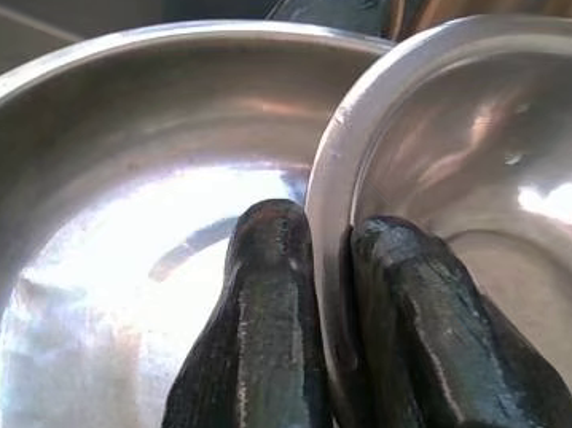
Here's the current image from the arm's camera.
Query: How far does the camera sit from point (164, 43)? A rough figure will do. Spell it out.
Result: one hundred sixty-one millimetres
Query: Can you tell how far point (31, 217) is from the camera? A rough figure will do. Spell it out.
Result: one hundred forty-one millimetres
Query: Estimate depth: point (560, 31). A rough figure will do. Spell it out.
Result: one hundred forty-five millimetres
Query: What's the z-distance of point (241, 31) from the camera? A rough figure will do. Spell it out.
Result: one hundred seventy-four millimetres
